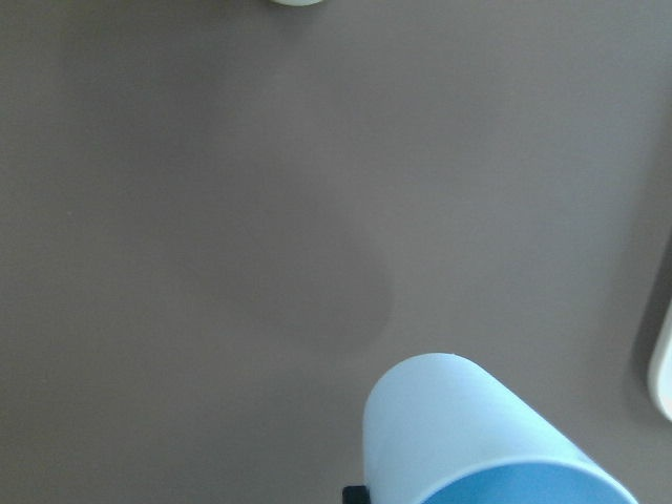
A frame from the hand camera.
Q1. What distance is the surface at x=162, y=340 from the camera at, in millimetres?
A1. Looks like 238 mm.

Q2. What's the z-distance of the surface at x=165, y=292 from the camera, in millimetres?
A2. 234 mm, roughly.

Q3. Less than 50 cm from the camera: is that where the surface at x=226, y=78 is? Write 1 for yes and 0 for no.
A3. 1

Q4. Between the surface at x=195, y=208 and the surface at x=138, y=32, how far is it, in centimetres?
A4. My estimate is 7.9 cm.

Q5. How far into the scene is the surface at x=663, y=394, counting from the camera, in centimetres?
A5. 27.9 cm, roughly.

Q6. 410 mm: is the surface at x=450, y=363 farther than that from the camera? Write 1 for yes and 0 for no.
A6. 0

